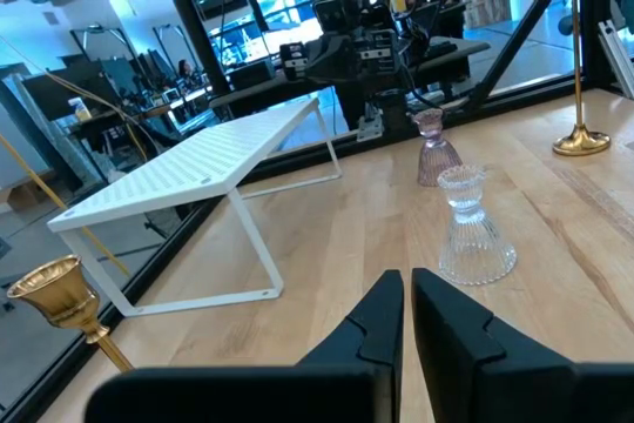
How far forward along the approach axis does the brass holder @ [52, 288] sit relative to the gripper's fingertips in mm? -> I'd say 64 mm.
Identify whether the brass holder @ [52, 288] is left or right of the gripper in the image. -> The brass holder @ [52, 288]? left.
